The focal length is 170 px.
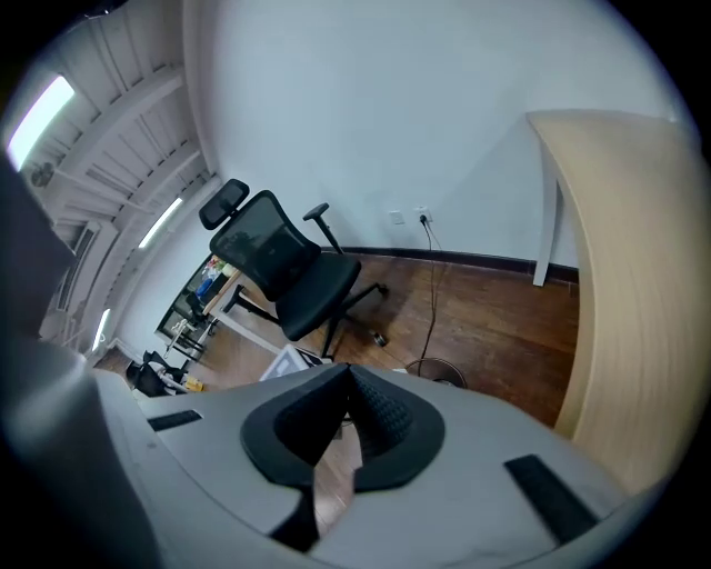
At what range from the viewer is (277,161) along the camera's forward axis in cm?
117.5

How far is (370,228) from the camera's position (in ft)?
4.08

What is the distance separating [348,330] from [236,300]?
730 millimetres

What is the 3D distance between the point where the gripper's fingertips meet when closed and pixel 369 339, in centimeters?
92.8

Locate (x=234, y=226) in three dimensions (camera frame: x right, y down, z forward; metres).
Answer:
(-0.680, -0.334, 0.823)

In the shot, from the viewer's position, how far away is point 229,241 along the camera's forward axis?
0.82 metres

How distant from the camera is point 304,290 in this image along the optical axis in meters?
0.89

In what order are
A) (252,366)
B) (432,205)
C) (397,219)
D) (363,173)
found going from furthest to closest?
(252,366) > (397,219) > (363,173) > (432,205)

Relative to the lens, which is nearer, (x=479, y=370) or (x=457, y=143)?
(x=457, y=143)

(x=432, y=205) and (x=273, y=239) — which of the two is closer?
(x=432, y=205)

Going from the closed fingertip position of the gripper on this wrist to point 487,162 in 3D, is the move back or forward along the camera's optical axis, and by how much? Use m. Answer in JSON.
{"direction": "forward", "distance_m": 0.337}

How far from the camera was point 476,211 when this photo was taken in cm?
64.0

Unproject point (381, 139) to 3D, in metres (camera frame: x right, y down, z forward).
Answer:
(0.134, -0.673, 0.631)

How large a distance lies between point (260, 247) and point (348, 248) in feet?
3.13

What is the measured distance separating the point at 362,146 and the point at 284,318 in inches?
38.20

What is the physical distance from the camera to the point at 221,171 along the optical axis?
2084 mm

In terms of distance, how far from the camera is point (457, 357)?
65.6 centimetres

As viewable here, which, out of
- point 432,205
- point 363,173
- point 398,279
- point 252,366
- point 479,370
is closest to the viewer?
point 479,370

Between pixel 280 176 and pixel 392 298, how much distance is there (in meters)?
1.46

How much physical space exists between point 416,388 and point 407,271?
3.816 ft

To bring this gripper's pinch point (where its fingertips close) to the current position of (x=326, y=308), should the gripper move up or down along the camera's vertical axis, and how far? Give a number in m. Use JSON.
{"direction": "down", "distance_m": 0.054}

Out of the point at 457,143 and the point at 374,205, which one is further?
the point at 374,205

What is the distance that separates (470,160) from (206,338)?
494.4 cm

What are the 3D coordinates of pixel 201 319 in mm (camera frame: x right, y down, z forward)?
(-3597, 846, 3143)

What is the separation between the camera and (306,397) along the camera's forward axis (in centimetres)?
6.7

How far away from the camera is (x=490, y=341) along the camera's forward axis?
0.61 m

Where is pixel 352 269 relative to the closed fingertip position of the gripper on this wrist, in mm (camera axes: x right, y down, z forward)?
(6, -121, 672)
